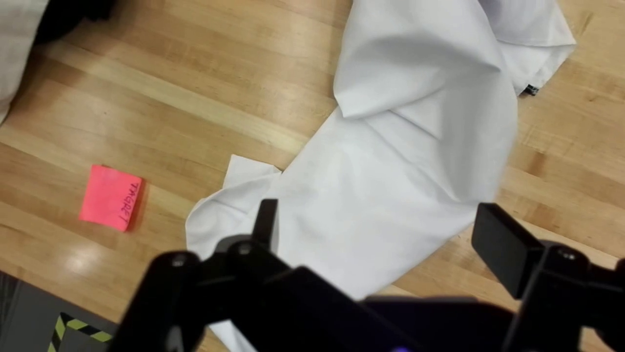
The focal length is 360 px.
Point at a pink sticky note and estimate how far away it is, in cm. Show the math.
Location: (114, 186)
Opposite edges: (102, 224), (117, 171)
Size in pixels = √((117 − 102)² + (224 − 171)²) = 55 px
Physical size ≈ 7.6 cm
Depth = focal length × physical size ÷ size in pixels = 360 × 7.6 ÷ 55 = 49.7 cm
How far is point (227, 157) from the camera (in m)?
0.455
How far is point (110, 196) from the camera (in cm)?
47.6
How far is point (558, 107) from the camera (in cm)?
40.3
